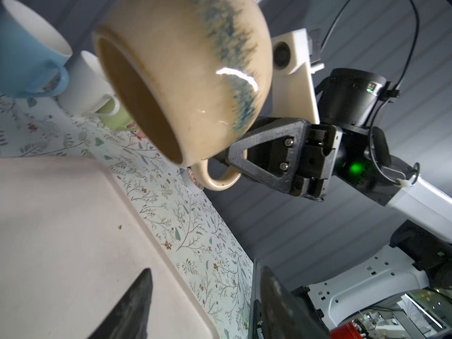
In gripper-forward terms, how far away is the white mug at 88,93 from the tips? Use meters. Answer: about 0.315 m
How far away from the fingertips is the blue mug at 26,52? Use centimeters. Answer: about 35.0 cm
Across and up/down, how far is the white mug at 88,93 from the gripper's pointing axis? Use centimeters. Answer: 22.0 cm left; 4.6 cm up
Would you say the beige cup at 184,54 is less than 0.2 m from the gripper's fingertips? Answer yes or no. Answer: yes
